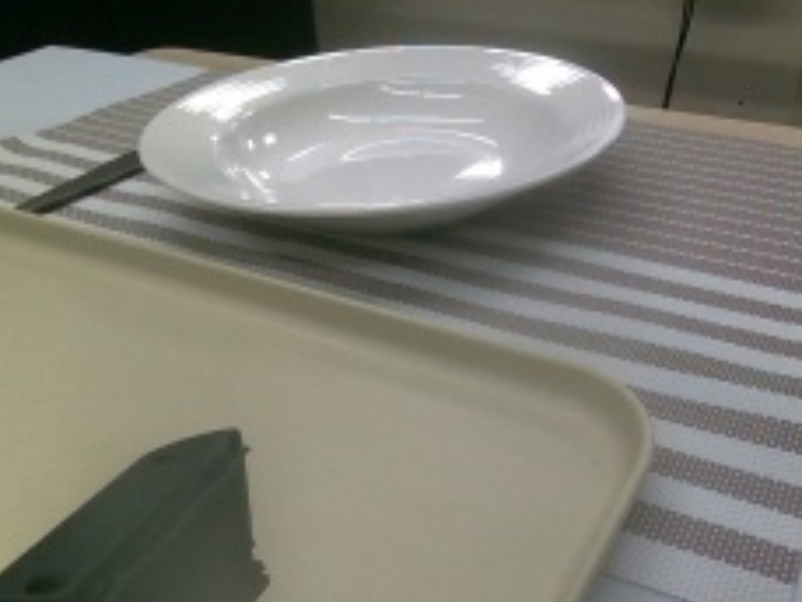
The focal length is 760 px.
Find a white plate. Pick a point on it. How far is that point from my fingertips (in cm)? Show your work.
Where the fingertips would meet: pixel (556, 460), depth ≈ 11.2 cm
White plate: pixel (390, 138), depth ≈ 38.5 cm
Forward = object depth − fingertip depth = 38.5 − 11.2 = 27.3 cm
Right of the fingertips ≈ -6.2 cm
Down from the fingertips ≈ -14.7 cm
Straight-line distance = √(forward² + right² + down²) = √(27.3² + (-6.2)² + (-14.7)²) = 31.6 cm
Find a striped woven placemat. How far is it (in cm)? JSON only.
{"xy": [681, 267], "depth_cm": 28.6}
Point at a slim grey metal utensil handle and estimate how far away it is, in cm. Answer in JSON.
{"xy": [113, 173], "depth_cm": 37.6}
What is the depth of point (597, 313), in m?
0.264
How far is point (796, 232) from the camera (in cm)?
30.4
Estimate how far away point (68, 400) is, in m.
0.232
